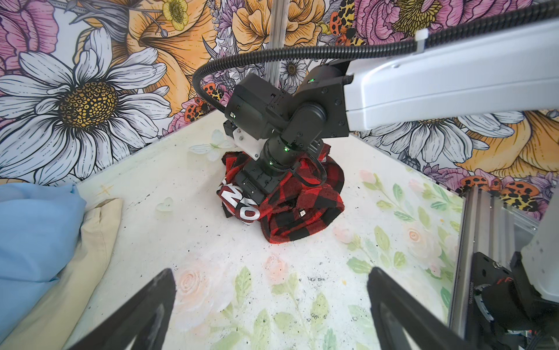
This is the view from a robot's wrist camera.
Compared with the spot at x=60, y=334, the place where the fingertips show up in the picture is higher.
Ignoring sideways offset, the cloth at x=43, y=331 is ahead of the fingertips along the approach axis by 83 millimeters.
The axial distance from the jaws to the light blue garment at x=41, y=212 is 177 millimeters.
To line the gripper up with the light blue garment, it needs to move 343 millimeters to the left.
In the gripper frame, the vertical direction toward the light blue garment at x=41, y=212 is down.
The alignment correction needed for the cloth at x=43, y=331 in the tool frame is 300 millimeters to the left and 207 millimeters down.
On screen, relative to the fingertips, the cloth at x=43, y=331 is lower.
